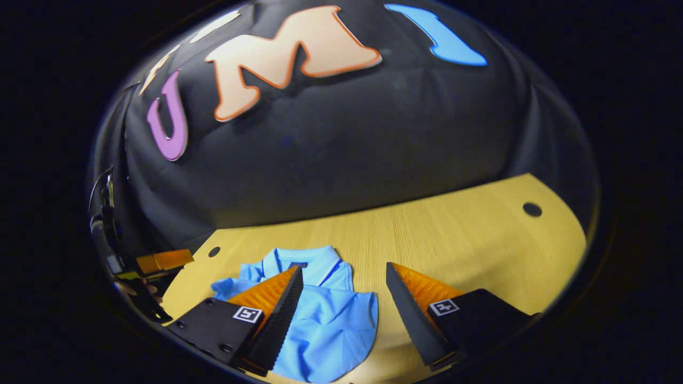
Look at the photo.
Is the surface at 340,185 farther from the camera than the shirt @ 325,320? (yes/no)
yes
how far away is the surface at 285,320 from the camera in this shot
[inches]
approximately 3 inches
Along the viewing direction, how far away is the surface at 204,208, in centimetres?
approximately 41 centimetres
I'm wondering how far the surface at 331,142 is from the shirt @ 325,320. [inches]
approximately 13 inches
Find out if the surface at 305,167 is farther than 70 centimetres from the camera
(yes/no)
no
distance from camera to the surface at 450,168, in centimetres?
approximately 31 centimetres
